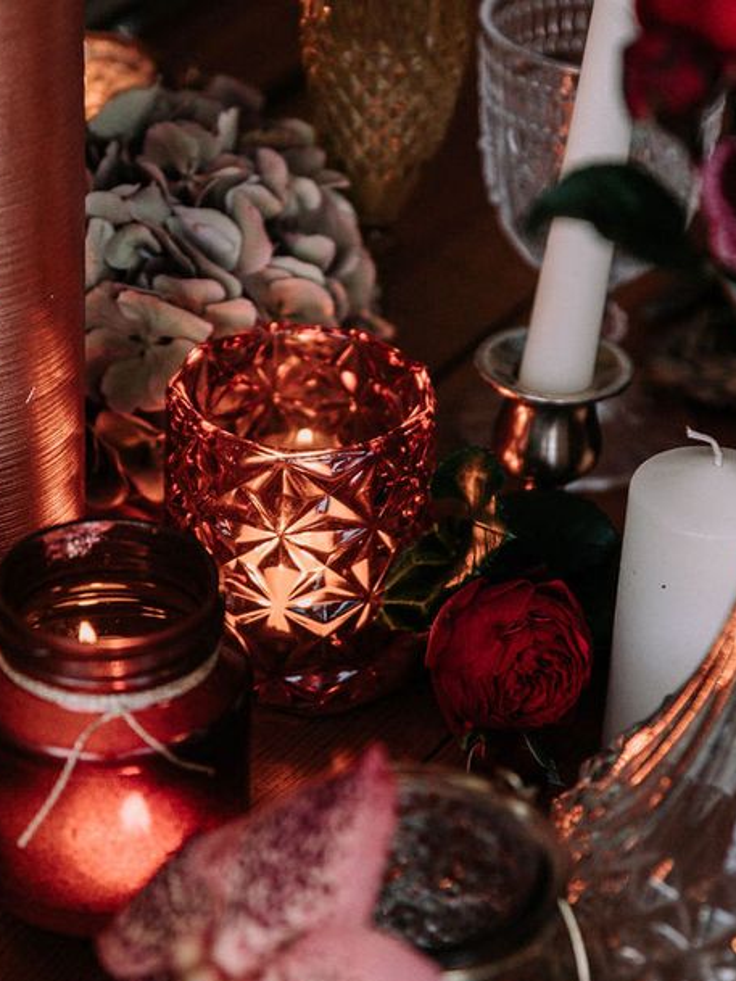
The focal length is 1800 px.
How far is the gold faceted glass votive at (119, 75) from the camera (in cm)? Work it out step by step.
Endpoints: (91, 31), (91, 120)
Physical span ≈ 4.4 cm
Apparent span = 120 - 31 = 89 px
Distance = focal length * physical span / apparent span = 1800 * 4.4 / 89 = 89.0 cm
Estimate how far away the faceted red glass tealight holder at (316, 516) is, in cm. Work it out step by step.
Endpoints: (300, 325), (300, 711)
Physical span ≈ 14.7 cm
Apparent span = 711 - 325 = 386 px
Distance = focal length * physical span / apparent span = 1800 * 14.7 / 386 = 68.5 cm
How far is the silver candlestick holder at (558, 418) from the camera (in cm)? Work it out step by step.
Endpoints: (525, 328), (525, 487)
Physical span ≈ 6.8 cm
Apparent span = 487 - 328 = 159 px
Distance = focal length * physical span / apparent span = 1800 * 6.8 / 159 = 77.0 cm
